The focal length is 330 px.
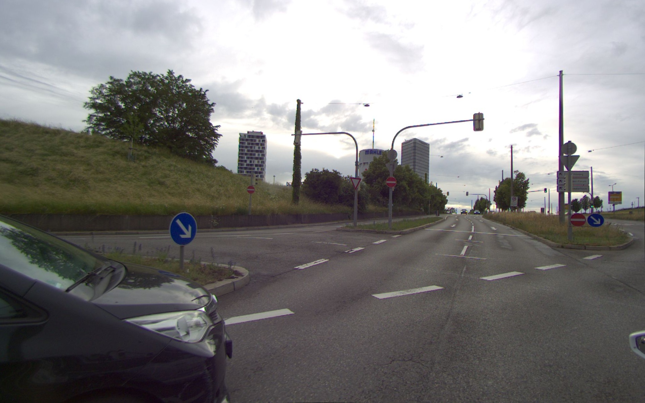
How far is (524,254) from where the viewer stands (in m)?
11.0

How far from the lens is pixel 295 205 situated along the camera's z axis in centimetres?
2972

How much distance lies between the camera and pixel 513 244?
13813mm

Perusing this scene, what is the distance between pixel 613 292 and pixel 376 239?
8548 millimetres

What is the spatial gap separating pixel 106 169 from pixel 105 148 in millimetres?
4896

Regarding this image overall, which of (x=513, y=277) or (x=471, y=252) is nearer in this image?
(x=513, y=277)

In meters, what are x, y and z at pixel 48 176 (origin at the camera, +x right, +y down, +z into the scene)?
(-17.59, -1.71, 21.03)

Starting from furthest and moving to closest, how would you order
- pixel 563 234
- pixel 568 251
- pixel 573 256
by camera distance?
1. pixel 563 234
2. pixel 568 251
3. pixel 573 256

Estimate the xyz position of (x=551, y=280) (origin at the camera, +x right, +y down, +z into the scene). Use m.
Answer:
(4.88, 1.58, 7.12)

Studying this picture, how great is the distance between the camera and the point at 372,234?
15469mm

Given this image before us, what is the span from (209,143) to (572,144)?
1362 inches

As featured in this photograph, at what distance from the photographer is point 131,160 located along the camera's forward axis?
2878 centimetres

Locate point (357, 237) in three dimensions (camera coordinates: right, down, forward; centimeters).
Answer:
(142, 141, 1457)

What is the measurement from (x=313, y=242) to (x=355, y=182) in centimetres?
864

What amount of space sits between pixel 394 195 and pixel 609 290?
2063 inches

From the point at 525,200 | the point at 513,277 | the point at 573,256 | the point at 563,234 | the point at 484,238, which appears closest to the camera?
the point at 513,277

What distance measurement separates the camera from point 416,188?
76.7 m

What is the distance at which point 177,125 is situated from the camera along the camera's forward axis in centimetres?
4198

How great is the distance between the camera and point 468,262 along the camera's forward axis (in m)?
9.11

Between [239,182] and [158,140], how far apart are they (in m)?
11.2

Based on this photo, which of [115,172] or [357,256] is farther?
[115,172]

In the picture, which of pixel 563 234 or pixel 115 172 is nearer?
pixel 563 234

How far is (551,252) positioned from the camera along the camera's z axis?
11.7 m
